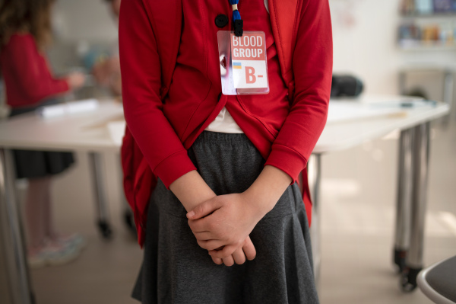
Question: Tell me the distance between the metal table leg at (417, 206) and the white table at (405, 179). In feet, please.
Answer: 0.4 feet

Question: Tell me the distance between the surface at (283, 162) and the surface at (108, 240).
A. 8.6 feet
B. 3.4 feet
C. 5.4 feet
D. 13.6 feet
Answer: C

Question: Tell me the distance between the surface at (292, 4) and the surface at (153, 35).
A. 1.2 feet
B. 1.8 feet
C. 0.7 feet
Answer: A

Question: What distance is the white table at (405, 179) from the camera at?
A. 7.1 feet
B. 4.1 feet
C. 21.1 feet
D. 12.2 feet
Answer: A

